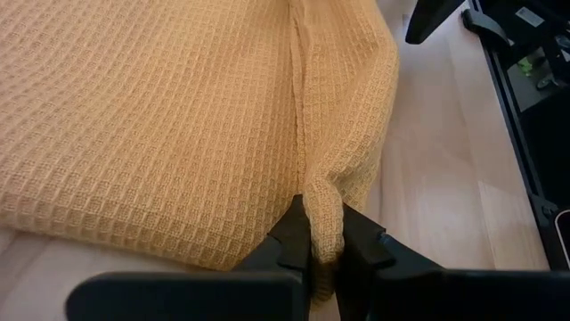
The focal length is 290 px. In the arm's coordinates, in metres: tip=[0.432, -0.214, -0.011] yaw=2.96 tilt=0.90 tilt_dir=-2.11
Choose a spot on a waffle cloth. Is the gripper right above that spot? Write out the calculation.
Waffle cloth: at (194, 108)
Going straight down, the gripper lands at: (314, 213)
Offset right in the picture ~ -0.048 m
Offset up in the picture ~ 0.040 m
Picture right, in the arm's axes = (cos(yaw), sin(yaw)) = (cos(2.96), sin(2.96)) = (-0.984, 0.181)
Picture up, in the arm's axes = (-sin(yaw), cos(yaw)) = (-0.181, -0.984)
Move = offset right * picture right + offset up * picture up = -0.048 * (-0.984, 0.181) + 0.040 * (-0.181, -0.984) = (0.040, -0.048) m
New position = tip + move = (0.432, -0.214) + (0.040, -0.048) = (0.472, -0.262) m
Distance to move = sqrt(0.040**2 + (-0.048)**2) = 0.062 m
Lined up (within 0.02 m)? 0.062 >= 0.02, so no
